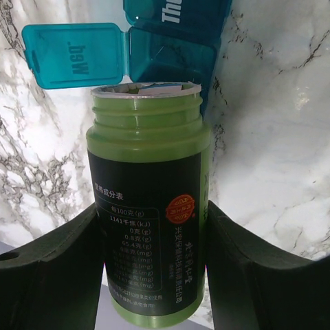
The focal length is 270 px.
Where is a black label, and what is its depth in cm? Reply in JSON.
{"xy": [146, 234], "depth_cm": 10.2}
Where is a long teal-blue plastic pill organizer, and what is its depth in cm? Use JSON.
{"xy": [173, 51], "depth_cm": 11.1}
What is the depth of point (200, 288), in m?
0.12
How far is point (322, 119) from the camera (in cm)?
13.4
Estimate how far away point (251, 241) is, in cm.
8.4
